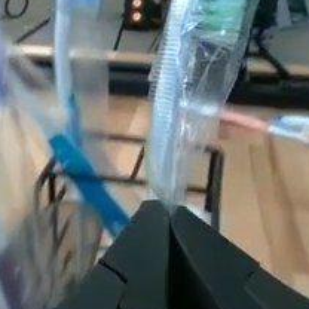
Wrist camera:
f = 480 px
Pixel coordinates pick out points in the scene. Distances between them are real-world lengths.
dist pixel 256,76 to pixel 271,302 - 21.4 inches.
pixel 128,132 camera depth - 19.5 inches.
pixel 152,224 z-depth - 3.7 inches.
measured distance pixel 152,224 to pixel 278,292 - 1.2 inches.
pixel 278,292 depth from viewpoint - 2.7 inches.
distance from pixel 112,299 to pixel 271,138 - 17.9 inches.
